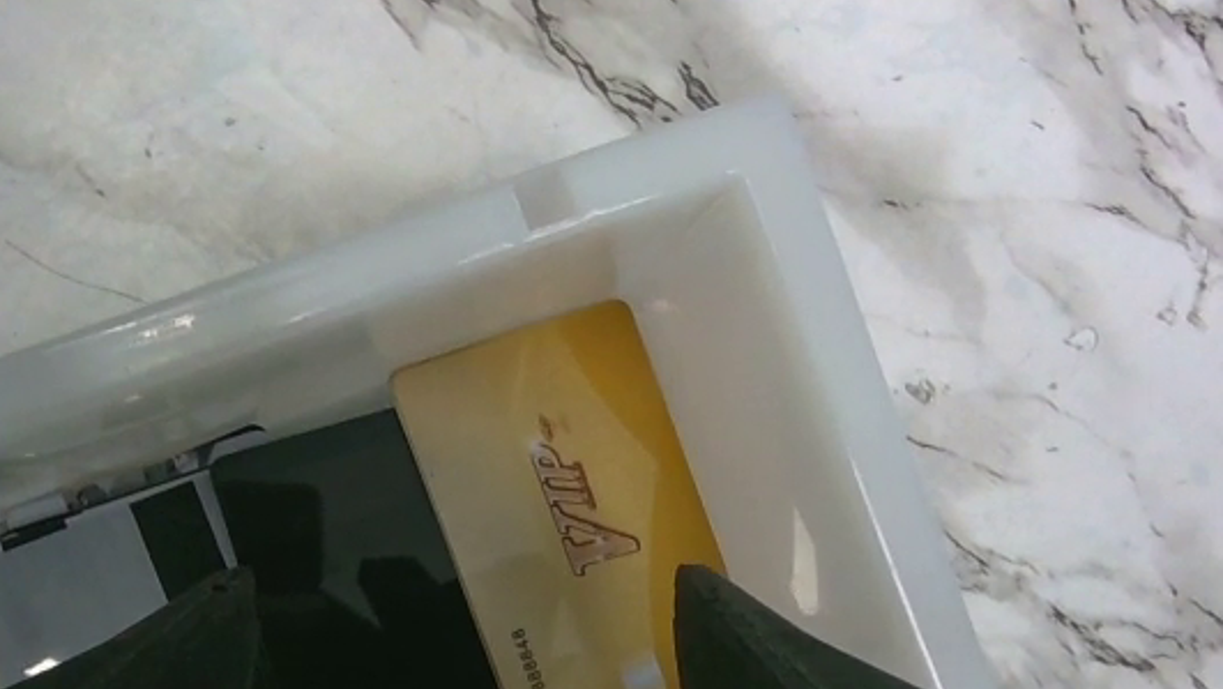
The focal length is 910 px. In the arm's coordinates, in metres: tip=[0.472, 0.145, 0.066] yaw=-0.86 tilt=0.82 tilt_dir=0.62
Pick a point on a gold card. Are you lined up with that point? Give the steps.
Gold card: pixel (549, 457)
Where the gripper would land if lowered vertically: (450, 557)
Offset right in the image ≈ 0.019 m
Offset up in the image ≈ 0.019 m
Image right, in the arm's axes = (cos(yaw), sin(yaw)) = (cos(-0.86), sin(-0.86)) = (0.652, -0.758)
Image up, in the arm's axes = (-sin(yaw), cos(yaw)) = (0.758, 0.652)
Move = offset right × image right + offset up × image up = 0.019 × (0.652, -0.758) + 0.019 × (0.758, 0.652) = (0.027, -0.002) m
New position = tip + move = (0.472, 0.145) + (0.027, -0.002) = (0.499, 0.143) m
Distance to move = √(0.027² + (-0.002)²) = 0.027 m
Lined up (within 0.02 m)? 0.027 ≥ 0.02, so no
